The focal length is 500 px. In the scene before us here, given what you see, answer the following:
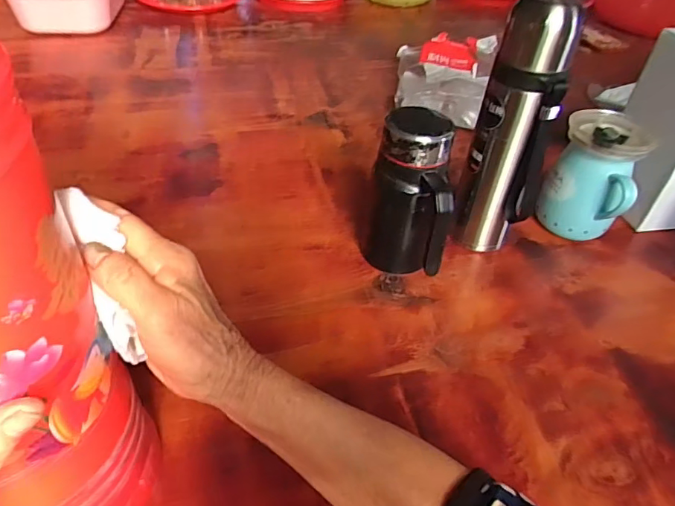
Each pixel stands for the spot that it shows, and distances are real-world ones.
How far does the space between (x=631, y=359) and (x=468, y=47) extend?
24.01 inches

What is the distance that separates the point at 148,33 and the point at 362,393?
0.948m

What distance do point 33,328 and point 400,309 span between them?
13.46 inches

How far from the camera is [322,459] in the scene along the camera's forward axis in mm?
279

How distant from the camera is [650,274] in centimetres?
54.3

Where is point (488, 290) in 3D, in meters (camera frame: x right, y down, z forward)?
(0.152, 0.038, 0.515)

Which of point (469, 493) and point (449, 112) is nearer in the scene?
point (469, 493)

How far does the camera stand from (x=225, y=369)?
26.6 centimetres

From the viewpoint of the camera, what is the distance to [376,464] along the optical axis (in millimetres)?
277

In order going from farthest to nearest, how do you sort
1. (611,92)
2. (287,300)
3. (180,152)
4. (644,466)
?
(611,92), (180,152), (287,300), (644,466)

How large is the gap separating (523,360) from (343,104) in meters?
0.514

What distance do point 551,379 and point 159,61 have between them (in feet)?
2.774

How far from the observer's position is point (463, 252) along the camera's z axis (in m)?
0.561

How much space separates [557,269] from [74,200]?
479 mm

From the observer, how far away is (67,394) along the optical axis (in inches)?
9.19

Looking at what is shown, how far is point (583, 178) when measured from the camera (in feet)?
1.753

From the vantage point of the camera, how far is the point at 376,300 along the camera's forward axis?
49.5 cm

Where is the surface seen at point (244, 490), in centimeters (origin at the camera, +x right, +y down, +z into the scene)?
(-6.5, 16.5, 34.6)

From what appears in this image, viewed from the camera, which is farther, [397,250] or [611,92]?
[611,92]

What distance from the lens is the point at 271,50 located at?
982 millimetres

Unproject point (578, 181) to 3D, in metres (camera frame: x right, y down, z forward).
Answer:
(0.252, -0.074, 0.537)

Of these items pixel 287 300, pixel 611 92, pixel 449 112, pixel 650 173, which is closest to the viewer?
pixel 287 300

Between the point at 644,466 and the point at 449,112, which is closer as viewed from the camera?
the point at 644,466
